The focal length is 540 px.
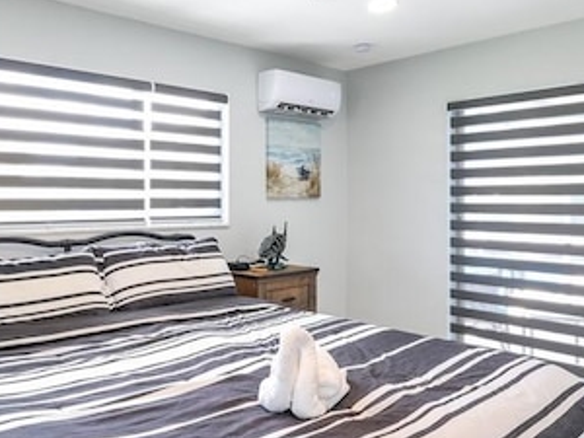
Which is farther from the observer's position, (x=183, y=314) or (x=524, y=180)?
(x=524, y=180)

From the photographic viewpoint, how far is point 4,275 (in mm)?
2361

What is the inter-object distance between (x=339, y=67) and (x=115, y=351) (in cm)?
367

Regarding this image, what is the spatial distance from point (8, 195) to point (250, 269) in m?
1.72

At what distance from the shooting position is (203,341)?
94.5 inches

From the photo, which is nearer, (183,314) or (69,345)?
(69,345)

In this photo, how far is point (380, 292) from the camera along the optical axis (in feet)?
16.8

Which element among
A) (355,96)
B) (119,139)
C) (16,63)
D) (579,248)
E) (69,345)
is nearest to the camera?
(69,345)

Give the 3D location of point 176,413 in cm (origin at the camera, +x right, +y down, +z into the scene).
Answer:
(-36, 58, 163)

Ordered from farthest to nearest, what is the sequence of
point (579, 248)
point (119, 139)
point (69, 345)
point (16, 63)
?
point (579, 248) → point (119, 139) → point (16, 63) → point (69, 345)

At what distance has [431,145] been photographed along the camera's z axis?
15.7ft

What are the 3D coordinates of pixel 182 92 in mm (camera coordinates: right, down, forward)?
(-795, -906, 3753)

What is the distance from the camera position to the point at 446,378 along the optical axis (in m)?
2.19

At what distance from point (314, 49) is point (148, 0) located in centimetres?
170

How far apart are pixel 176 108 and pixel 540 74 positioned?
8.49 ft

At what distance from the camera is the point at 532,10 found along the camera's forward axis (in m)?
3.84

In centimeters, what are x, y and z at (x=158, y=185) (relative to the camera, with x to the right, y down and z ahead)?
(-94, -23, 368)

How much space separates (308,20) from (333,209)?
1935mm

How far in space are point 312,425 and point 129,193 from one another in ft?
7.45

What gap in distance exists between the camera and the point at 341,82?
5203 mm

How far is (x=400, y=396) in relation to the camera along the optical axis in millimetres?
1963

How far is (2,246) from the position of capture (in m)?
2.78
